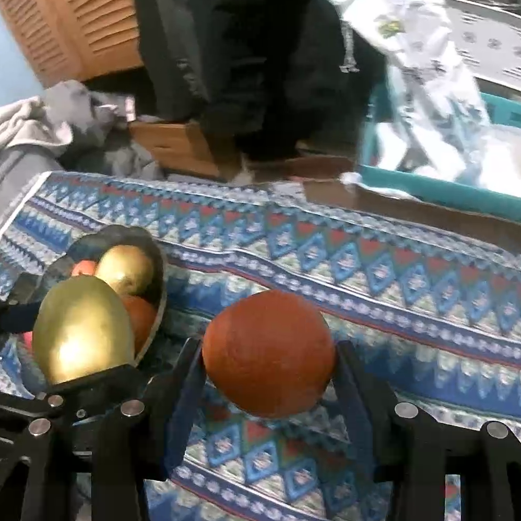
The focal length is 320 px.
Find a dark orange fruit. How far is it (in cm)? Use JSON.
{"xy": [268, 350], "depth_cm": 9.8}
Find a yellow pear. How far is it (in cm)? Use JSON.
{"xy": [82, 334], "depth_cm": 13.7}
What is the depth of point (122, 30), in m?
0.58
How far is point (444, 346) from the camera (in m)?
0.26
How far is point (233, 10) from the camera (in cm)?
36.7
